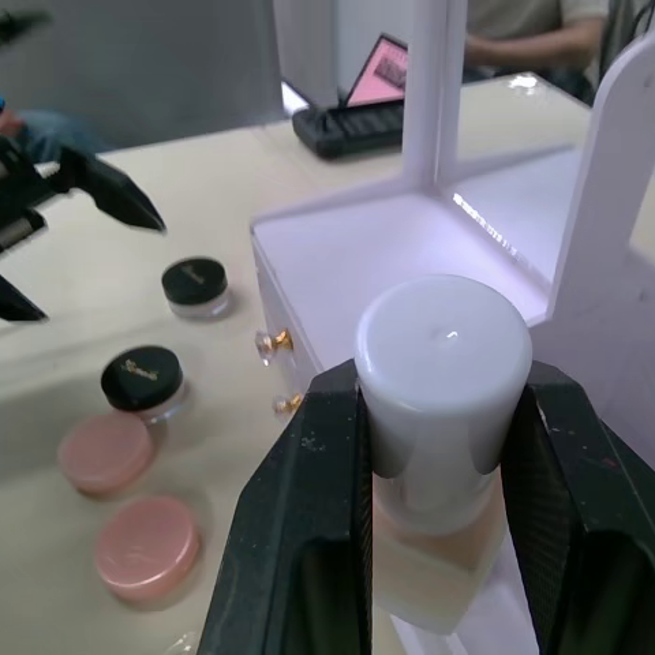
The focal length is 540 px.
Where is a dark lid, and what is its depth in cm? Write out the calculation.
Pixel: (142, 375)
Endpoints: (103, 391), (179, 366)
Apparent span = sqrt((179 - 103)**2 + (391 - 366)**2) = 80 px
Real span ~ 5.1 cm
Depth = focal length * real span / apparent span = 540 * 5.1 / 80 = 34.4 cm
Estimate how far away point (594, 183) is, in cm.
20.5
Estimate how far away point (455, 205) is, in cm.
34.3
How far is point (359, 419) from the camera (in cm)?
7.6
